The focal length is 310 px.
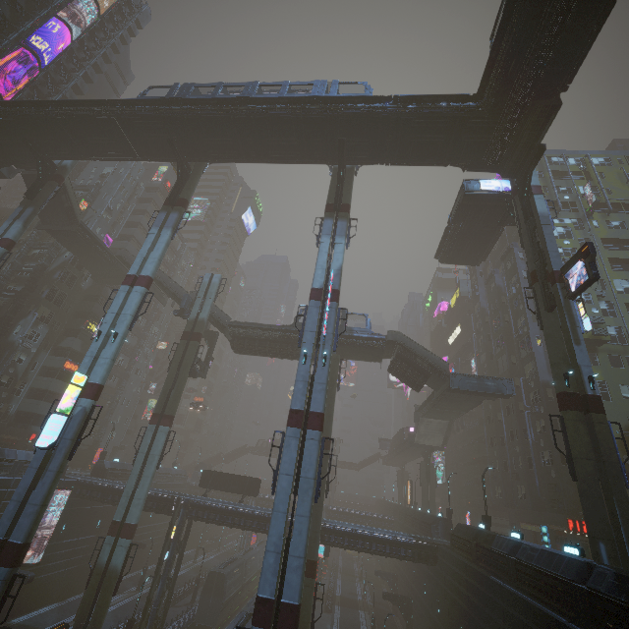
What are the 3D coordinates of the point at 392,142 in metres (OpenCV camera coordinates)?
(6.55, -14.38, 26.38)

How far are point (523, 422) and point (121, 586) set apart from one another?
55.1 metres

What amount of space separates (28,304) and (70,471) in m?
23.1

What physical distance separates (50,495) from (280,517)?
14.0m

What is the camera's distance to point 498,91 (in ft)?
72.5

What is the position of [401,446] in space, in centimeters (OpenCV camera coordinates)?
(1661, 2525, 6006)

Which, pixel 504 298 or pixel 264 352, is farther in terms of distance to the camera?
pixel 504 298

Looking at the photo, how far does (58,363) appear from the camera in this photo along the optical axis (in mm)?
43125

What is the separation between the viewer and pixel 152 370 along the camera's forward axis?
69438 millimetres

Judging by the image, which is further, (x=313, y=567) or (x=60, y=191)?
(x=60, y=191)

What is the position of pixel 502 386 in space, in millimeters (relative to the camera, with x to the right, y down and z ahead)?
(18449, 7081, 30828)

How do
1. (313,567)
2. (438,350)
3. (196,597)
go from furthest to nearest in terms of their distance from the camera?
(438,350)
(196,597)
(313,567)

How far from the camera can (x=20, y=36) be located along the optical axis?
34.1 m

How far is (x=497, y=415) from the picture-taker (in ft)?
141

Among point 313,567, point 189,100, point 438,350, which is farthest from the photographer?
point 438,350

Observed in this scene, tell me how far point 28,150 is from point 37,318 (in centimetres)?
2042

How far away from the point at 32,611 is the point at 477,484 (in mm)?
58766

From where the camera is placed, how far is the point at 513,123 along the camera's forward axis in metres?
23.1

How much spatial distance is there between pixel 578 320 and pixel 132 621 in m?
43.4

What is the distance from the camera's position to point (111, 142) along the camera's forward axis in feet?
99.5

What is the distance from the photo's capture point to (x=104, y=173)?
175ft

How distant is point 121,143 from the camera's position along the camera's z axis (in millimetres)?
30266

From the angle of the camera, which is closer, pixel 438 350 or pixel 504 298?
pixel 504 298
